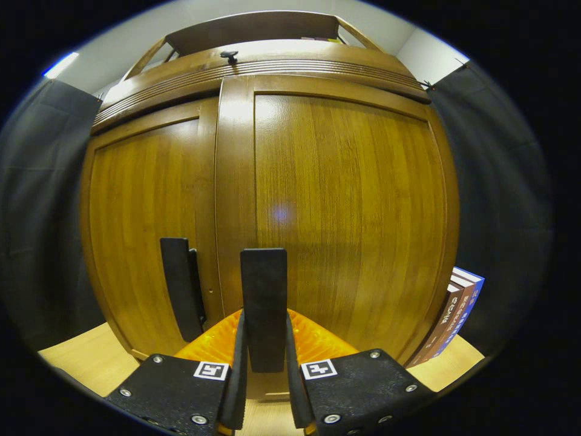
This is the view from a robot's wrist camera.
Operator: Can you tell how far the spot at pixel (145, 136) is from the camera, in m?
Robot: 0.190
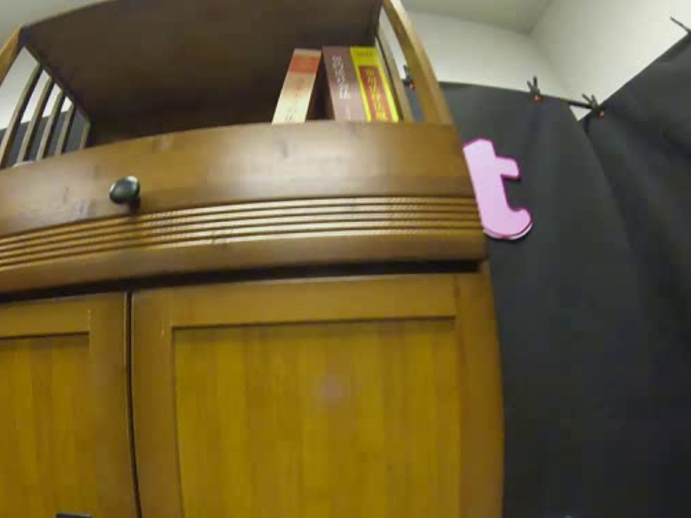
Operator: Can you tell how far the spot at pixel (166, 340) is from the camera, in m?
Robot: 0.310
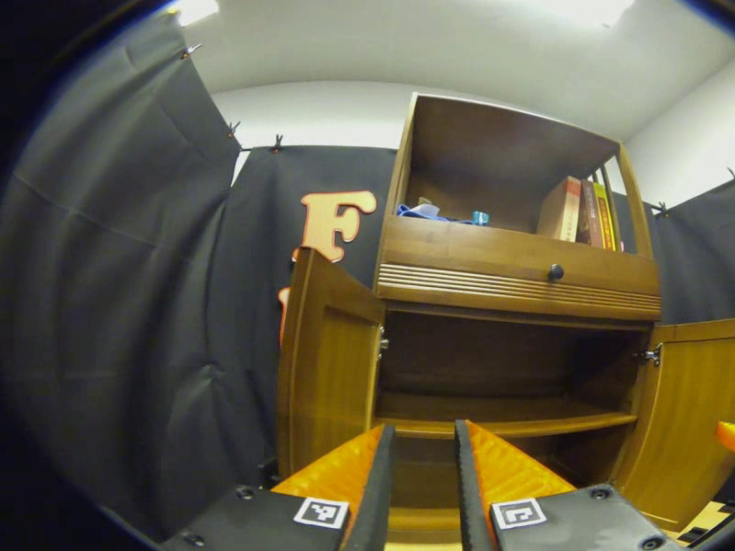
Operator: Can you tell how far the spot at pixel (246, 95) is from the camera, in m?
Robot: 2.086
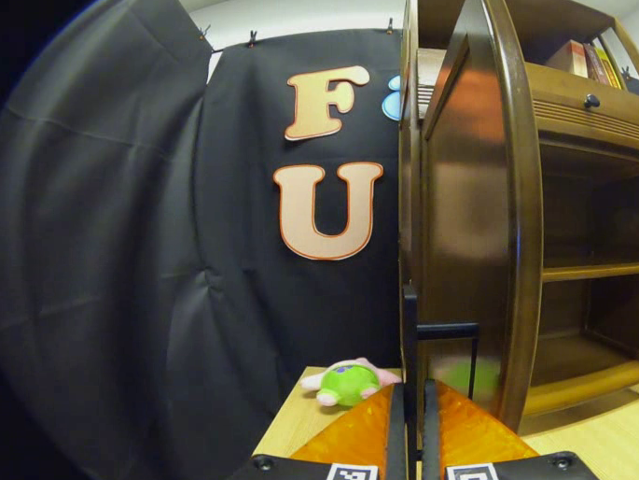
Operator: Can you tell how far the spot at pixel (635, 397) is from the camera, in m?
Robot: 0.291
